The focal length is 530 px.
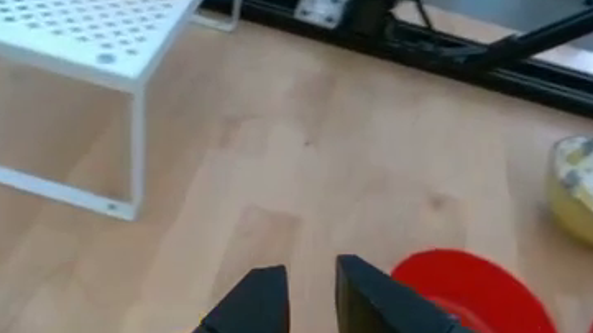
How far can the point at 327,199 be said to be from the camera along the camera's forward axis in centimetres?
45.8

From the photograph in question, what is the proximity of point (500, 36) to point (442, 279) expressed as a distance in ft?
1.565

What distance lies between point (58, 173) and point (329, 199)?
224mm

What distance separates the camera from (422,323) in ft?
0.244

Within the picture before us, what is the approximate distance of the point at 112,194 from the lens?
0.409 m

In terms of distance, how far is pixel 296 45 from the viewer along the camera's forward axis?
62.7 cm

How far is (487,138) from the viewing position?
575mm

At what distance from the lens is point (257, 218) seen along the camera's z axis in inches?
16.73

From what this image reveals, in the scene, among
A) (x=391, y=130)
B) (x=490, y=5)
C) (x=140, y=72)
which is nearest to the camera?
(x=140, y=72)

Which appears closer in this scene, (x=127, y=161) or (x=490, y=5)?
(x=127, y=161)

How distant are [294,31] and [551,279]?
15.04 inches

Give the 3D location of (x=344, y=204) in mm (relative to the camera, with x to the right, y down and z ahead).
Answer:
(39, 32, 458)

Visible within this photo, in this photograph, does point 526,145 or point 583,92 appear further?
point 583,92

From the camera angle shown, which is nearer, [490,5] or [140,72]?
[140,72]

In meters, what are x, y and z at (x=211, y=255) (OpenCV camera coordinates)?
(-0.064, 0.066, 0.389)

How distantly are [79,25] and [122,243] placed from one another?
0.155 meters

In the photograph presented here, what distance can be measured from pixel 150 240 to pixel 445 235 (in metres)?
0.245

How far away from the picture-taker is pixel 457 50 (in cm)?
65.1

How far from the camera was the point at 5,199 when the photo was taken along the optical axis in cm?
38.2

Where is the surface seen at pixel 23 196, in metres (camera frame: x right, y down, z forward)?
(-0.208, 0.022, 0.388)

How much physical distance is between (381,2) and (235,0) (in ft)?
0.550

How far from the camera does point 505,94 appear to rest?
648 mm

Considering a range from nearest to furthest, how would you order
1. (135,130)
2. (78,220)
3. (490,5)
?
(135,130) → (78,220) → (490,5)
